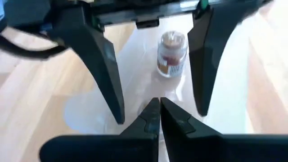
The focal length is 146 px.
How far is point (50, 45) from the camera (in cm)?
29.0
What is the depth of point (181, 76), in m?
0.229
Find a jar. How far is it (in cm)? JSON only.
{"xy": [172, 53], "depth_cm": 18.4}
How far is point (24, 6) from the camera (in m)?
0.083
